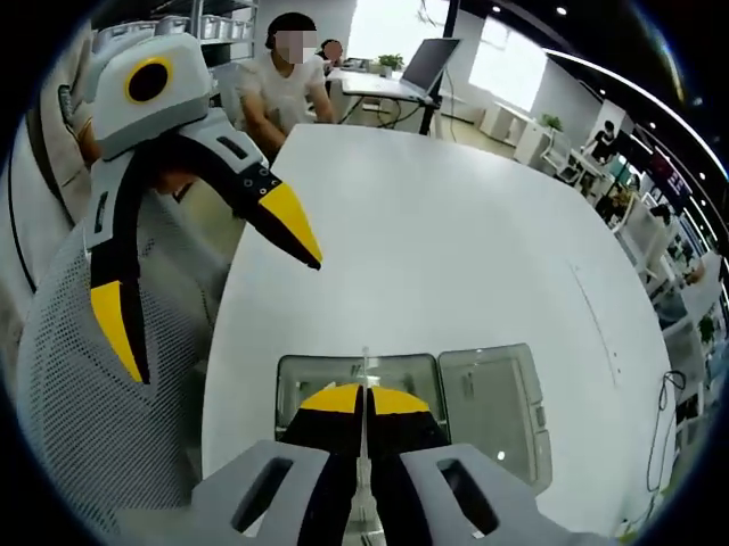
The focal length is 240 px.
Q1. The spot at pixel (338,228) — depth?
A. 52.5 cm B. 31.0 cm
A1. B. 31.0 cm

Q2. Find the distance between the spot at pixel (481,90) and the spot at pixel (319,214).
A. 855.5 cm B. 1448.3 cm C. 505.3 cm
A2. C. 505.3 cm

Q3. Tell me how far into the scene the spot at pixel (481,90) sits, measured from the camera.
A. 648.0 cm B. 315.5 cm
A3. B. 315.5 cm

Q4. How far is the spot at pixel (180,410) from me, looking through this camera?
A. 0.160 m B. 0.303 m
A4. A. 0.160 m

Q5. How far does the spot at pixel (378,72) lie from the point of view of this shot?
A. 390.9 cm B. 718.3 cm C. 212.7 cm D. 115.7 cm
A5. C. 212.7 cm

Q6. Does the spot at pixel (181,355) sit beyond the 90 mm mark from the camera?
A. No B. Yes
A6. B. Yes

